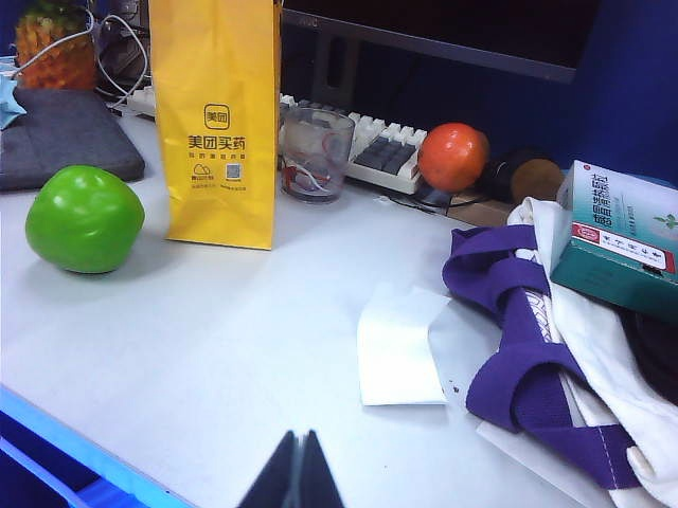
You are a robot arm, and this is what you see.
**Question:** So how far away from us is the bag at 216,116 in this picture, in cm?
**Answer:** 38.2 cm

**Question:** Work out whether the apple at 84,219 or the spot at 349,101 is the more distant one.
**Answer:** the spot at 349,101

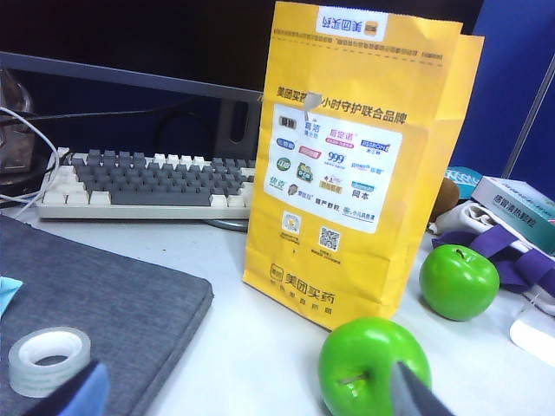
**Question:** So how far away from us is the spot at 448,236 in this picture, in cm?
**Answer:** 57.8 cm

**Question:** Work out whether the spot at 222,192 or the spot at 376,170 is the more distant one.
**Answer:** the spot at 222,192

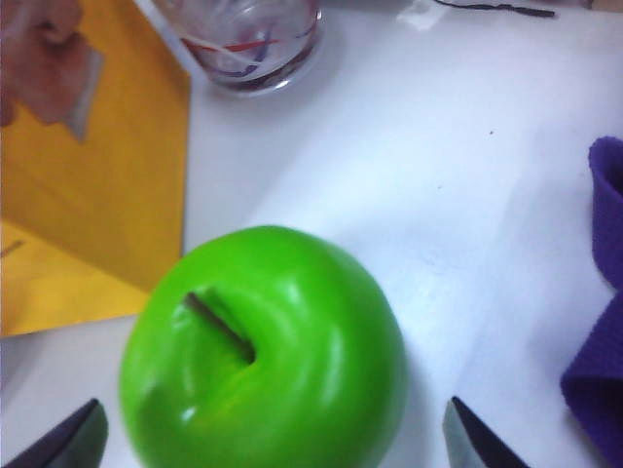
**Question:** So how far away from us is the green apple at 264,352 in this picture, in cm?
**Answer:** 10.8 cm

**Question:** Work out whether the spot at 383,241 or the spot at 393,85 is the more distant one.
**Answer:** the spot at 393,85

